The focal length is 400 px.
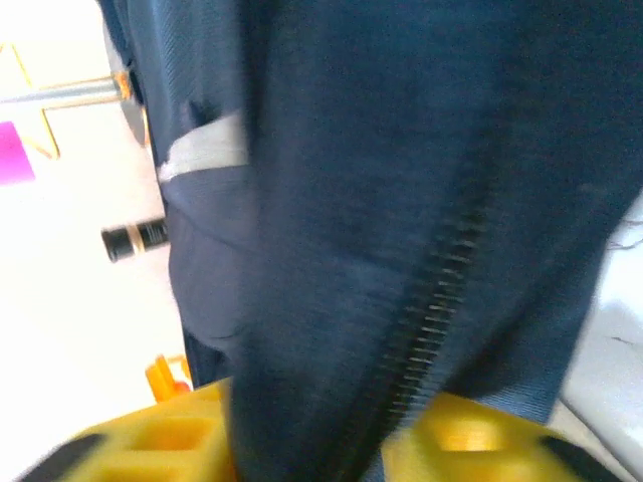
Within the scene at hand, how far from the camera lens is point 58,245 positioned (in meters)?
0.584

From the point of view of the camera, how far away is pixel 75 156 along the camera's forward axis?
2.039 ft

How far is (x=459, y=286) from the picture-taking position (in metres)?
0.071

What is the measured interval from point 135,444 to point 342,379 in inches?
1.49

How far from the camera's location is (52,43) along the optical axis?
1.765 feet

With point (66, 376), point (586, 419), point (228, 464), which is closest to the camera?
point (228, 464)

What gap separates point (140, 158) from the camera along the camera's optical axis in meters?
0.662

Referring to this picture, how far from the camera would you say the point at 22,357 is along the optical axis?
1.757 feet

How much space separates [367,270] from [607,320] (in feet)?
0.297

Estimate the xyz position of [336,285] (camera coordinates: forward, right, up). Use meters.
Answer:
(0.070, 0.003, -0.007)

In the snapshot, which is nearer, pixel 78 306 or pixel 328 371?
pixel 328 371

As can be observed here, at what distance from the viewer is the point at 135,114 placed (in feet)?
1.647

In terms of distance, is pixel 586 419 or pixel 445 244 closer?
pixel 445 244

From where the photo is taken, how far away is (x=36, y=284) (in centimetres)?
56.1

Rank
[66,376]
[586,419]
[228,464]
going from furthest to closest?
[66,376] > [586,419] > [228,464]

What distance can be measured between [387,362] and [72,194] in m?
0.676

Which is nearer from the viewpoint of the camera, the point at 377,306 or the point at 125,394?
the point at 377,306

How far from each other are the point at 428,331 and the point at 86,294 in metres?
0.636

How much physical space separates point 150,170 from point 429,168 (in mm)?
680

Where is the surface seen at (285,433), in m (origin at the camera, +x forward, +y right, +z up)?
(0.070, -0.006, -0.034)

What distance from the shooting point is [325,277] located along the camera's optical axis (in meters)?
0.071

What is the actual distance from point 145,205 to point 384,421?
0.659m

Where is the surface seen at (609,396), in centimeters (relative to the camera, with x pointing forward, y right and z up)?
(12.2, 8.9, -4.7)
